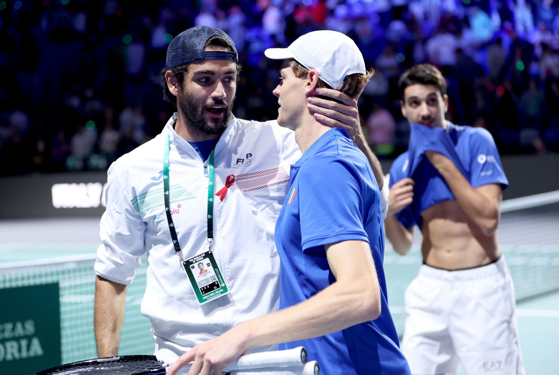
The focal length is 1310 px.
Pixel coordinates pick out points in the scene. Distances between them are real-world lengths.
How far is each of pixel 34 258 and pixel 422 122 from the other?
587 inches

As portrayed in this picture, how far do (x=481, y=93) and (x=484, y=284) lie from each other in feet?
63.9

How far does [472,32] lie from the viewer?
3200 centimetres

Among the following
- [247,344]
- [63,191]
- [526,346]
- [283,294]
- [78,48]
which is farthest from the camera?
[78,48]

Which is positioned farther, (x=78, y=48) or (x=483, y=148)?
(x=78, y=48)

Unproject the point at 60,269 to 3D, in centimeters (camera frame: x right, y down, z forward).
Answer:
(-300, 112, 1791)

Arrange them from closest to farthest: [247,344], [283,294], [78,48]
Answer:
[247,344] < [283,294] < [78,48]

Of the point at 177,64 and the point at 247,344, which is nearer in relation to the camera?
the point at 247,344

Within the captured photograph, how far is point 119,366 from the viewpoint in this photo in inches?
145

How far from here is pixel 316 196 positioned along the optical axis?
362 centimetres

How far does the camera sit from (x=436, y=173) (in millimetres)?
8469

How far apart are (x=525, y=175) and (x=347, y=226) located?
2108cm

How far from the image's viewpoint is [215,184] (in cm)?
568

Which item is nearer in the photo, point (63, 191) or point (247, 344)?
point (247, 344)

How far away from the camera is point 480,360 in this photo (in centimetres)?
775

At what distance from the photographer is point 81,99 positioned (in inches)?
1355

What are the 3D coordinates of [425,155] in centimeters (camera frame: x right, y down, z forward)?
(94, -21, 847)

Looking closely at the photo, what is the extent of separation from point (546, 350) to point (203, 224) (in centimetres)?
781

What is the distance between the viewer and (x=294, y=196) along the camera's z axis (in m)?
3.95

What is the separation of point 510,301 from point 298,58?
167 inches

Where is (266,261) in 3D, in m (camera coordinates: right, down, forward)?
(-0.06, 0.31, 5.53)

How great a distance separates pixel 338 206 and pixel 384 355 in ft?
2.03

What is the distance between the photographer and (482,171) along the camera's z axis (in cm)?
816
